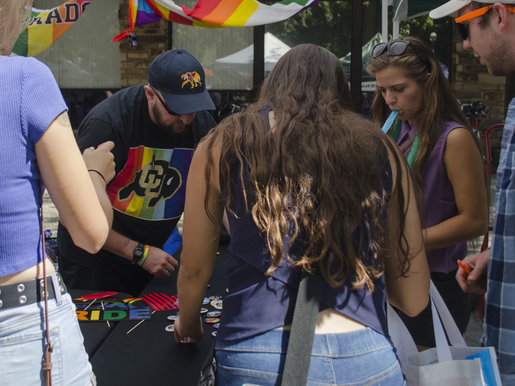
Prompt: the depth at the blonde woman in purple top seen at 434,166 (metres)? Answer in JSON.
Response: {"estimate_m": 1.71}

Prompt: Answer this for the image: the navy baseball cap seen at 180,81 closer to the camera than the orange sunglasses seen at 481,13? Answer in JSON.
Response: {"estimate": false}

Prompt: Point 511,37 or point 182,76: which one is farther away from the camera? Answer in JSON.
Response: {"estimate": "point 182,76"}

